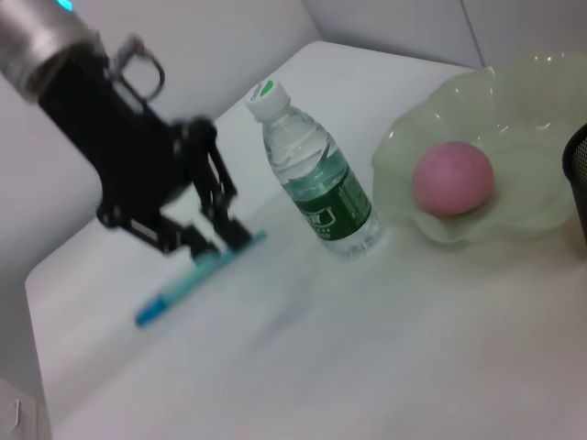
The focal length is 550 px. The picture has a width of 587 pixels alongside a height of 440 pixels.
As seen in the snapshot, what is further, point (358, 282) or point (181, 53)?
point (181, 53)

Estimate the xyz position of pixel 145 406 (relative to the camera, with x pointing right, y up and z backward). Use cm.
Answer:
(-14.1, -16.9, -51.2)

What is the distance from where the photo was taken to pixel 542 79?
48.8 centimetres

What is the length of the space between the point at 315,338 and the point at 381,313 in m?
0.060

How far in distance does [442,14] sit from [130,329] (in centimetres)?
48.2

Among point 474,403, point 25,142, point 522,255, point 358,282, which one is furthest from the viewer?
point 25,142

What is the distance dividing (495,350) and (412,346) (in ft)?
0.198

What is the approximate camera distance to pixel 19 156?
801mm

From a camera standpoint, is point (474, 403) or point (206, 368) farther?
point (206, 368)

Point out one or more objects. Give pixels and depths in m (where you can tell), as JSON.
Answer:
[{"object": "pink peach", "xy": [451, 179], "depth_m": 0.445}, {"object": "wavy green glass fruit plate", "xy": [541, 92]}]

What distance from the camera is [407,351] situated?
16.31 inches

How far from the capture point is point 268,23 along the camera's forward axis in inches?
35.60

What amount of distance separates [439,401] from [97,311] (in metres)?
0.444

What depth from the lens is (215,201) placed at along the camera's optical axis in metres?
0.396

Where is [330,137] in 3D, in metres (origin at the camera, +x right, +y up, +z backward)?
(0.026, 0.070, -0.462)

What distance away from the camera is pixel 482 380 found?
0.370 meters

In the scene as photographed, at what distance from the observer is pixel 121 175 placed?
0.371 meters

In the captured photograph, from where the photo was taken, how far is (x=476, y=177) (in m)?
0.447
